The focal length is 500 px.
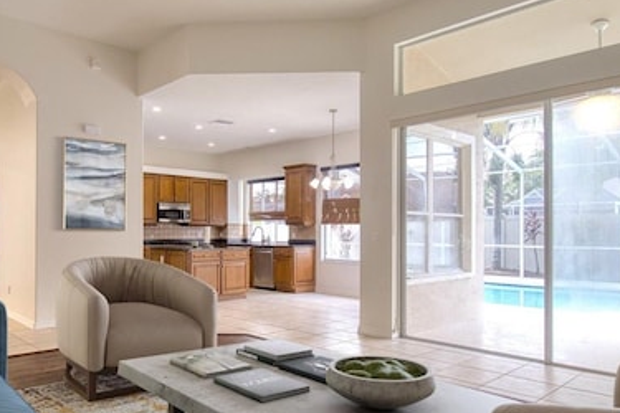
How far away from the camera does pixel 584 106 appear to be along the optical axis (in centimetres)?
396

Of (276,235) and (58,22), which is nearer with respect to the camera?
(58,22)

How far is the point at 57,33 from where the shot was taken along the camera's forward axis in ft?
16.8

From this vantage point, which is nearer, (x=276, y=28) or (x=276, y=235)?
(x=276, y=28)

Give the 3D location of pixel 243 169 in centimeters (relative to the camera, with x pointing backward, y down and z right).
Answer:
(-1000, -72, -134)

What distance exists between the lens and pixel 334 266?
8500 mm

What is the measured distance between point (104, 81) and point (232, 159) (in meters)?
4.80

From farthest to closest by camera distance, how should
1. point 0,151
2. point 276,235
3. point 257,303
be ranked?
1. point 276,235
2. point 257,303
3. point 0,151

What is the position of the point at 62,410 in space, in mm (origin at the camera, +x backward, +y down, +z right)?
(-2610, 1121, -1363)

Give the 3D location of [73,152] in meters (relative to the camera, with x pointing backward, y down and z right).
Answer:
(-5.16, -0.56, -2.49)

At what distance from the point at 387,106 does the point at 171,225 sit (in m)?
5.64

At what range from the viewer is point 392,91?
16.1 feet

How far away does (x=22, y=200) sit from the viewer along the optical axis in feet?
17.4

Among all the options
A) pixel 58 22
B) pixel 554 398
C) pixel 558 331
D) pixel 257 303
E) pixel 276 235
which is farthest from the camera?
pixel 276 235

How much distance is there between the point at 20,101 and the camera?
5.44 meters

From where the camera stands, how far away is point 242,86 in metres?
5.46

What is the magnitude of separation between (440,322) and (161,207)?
5709 mm

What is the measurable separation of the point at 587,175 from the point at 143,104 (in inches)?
182

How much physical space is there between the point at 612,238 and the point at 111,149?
4746 millimetres

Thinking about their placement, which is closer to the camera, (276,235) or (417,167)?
(417,167)

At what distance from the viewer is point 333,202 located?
8493 millimetres

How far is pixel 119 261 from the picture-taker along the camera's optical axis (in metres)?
3.51

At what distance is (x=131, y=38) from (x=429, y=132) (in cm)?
326
